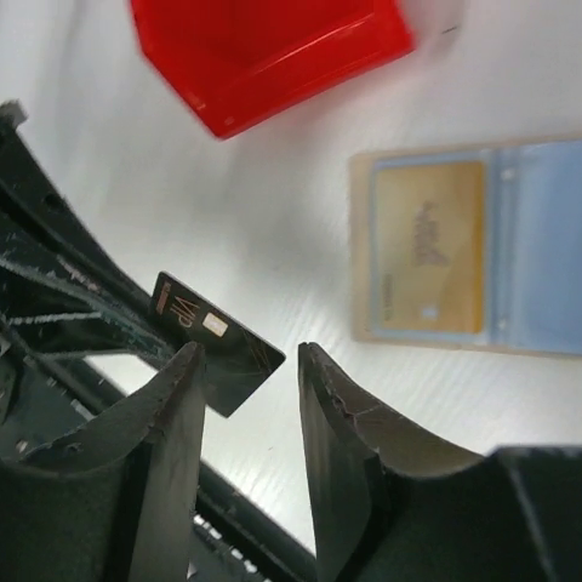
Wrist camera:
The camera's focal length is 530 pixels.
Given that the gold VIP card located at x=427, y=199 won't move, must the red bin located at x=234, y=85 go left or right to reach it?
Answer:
right
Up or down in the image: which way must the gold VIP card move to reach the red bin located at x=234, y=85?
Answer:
up
